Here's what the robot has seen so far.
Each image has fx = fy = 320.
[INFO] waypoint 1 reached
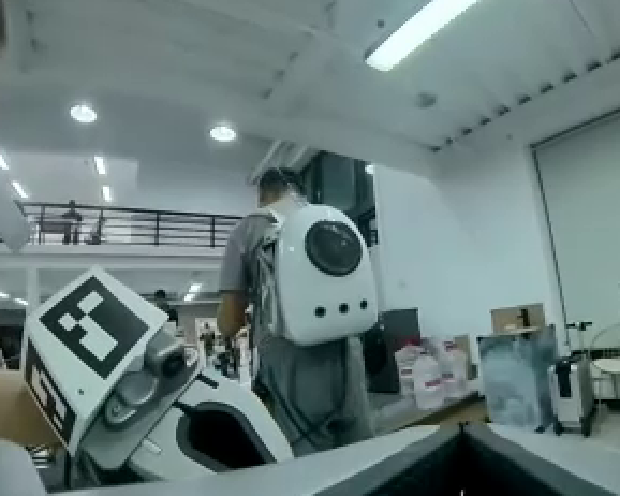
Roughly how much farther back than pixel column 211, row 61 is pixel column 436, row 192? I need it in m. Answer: 1.25 m.
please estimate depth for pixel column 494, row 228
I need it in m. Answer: 2.94 m.
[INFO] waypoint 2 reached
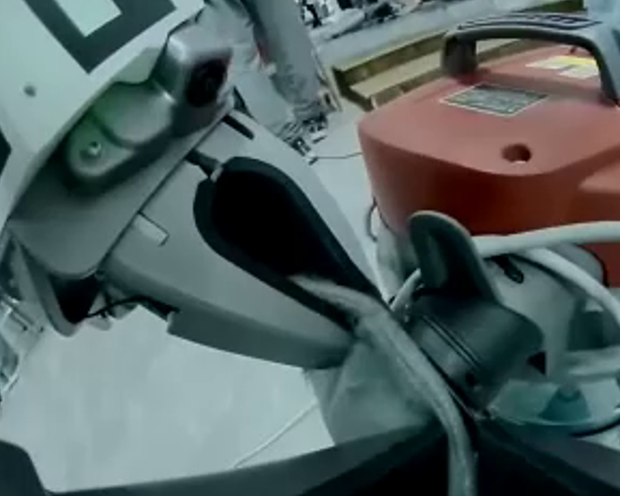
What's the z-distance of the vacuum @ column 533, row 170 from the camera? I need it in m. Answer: 0.10 m.
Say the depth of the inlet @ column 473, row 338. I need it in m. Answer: 0.11 m.
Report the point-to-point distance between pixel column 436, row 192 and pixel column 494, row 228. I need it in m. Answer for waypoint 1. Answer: 1.01 m.
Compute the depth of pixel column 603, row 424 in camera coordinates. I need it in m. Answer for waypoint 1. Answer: 1.50 m.
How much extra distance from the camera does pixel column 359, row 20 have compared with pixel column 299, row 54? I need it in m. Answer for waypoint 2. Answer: 0.87 m.
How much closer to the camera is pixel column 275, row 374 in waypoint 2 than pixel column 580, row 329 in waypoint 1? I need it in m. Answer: 1.21 m.
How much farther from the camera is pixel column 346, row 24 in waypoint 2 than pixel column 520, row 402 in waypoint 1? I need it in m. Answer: 0.51 m.
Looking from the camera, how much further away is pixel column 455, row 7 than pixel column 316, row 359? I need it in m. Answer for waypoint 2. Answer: 1.69 m.
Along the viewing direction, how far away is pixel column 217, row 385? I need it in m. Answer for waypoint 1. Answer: 0.25 m.
